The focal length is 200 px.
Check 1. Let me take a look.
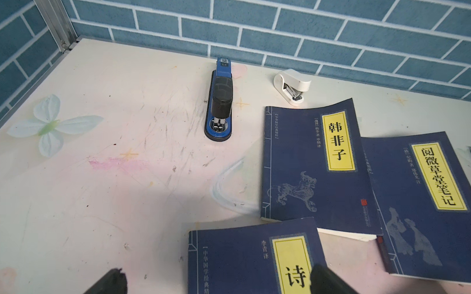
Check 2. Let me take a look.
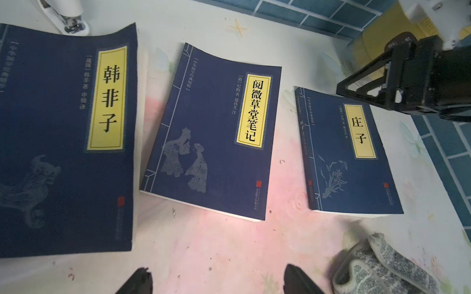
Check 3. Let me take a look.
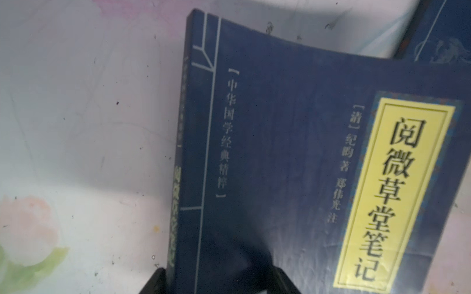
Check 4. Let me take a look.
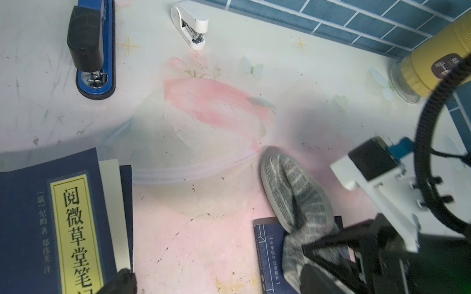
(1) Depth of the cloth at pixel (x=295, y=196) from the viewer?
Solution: About 264 millimeters from the camera.
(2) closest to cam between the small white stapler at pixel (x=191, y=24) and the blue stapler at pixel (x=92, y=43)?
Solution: The blue stapler, it seems.
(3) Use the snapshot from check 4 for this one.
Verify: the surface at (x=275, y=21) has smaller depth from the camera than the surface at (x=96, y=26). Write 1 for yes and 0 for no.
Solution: 0
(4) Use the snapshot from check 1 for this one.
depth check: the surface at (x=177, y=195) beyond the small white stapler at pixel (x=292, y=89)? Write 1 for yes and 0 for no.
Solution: 0
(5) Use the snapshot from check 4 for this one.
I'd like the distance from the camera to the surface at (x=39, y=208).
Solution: Its depth is about 127 millimeters.
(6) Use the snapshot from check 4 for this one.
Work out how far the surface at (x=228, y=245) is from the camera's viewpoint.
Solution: Looks like 228 millimeters.
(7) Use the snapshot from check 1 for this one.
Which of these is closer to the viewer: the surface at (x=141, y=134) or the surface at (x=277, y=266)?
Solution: Closer: the surface at (x=277, y=266)
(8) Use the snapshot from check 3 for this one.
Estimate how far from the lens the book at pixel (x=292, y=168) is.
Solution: 95 millimeters.
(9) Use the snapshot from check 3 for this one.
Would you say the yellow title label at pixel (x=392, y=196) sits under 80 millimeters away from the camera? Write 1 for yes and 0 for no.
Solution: 0
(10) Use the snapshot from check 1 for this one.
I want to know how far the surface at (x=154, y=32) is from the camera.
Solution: Roughly 414 millimeters.
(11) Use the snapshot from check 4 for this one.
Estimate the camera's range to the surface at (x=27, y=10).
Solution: Around 230 millimeters.
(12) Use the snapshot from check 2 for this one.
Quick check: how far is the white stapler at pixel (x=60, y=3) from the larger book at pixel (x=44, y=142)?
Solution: It's about 112 millimeters.
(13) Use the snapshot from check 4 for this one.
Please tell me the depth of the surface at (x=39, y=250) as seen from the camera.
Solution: I'd estimate 121 millimeters.
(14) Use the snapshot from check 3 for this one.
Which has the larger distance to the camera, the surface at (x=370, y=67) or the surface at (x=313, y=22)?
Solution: The surface at (x=313, y=22) is further away.
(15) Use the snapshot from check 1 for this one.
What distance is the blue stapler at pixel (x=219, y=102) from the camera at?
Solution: That's 251 millimeters.
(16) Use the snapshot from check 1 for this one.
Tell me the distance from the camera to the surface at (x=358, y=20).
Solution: Approximately 385 millimeters.
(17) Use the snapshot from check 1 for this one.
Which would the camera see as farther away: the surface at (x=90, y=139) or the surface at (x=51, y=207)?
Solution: It would be the surface at (x=90, y=139).
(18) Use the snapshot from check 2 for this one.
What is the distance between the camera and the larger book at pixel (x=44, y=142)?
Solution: Maybe 141 millimeters.
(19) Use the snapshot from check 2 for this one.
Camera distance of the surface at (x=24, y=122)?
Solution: Depth: 141 millimeters.
